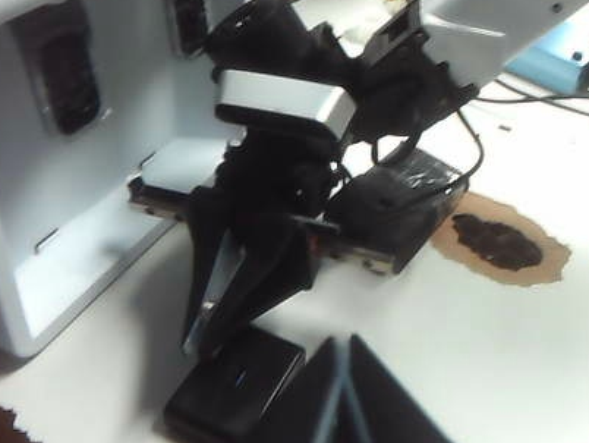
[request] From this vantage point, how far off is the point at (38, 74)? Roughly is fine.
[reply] It's 330 mm away.
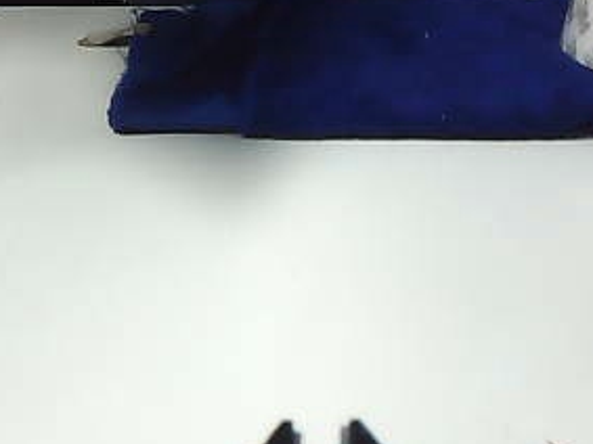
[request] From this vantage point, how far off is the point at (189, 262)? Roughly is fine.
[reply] It's 272 mm away.
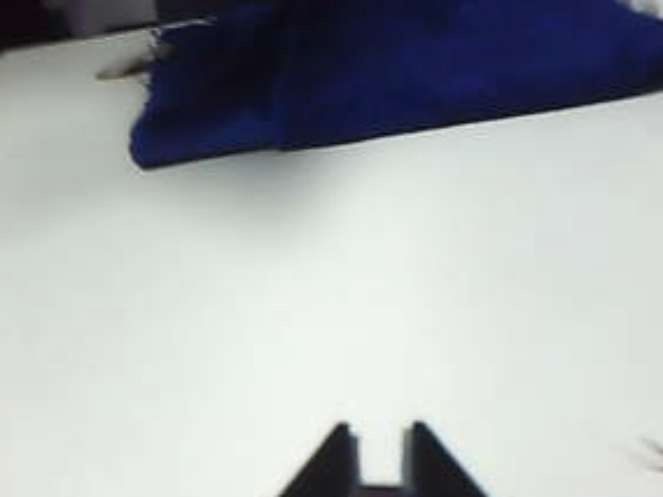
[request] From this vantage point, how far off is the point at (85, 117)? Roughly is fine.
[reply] It's 444 mm away.
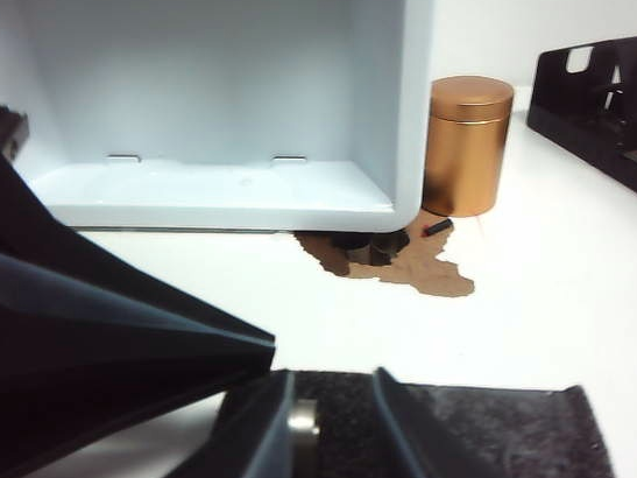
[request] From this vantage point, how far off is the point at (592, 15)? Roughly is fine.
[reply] It's 423 mm away.
